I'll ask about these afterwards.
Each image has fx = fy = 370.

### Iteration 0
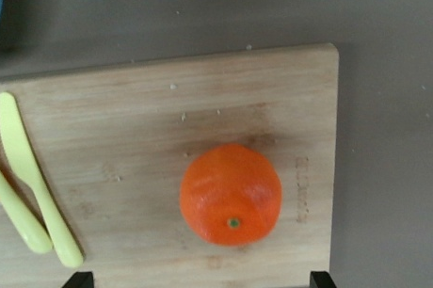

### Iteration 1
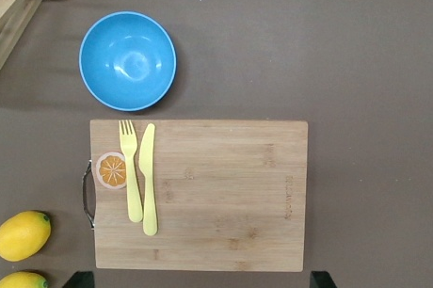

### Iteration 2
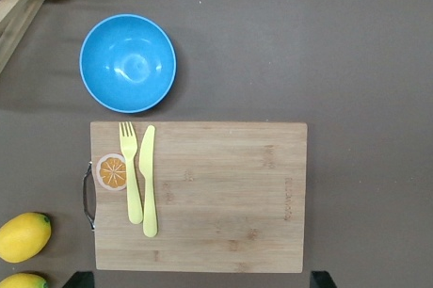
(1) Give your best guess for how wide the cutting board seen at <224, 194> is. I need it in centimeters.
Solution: 32.1
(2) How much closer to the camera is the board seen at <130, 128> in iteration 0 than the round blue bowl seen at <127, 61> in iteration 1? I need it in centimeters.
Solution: 26.7
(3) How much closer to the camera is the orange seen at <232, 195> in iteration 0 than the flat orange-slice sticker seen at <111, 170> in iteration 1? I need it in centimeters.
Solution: 32.1
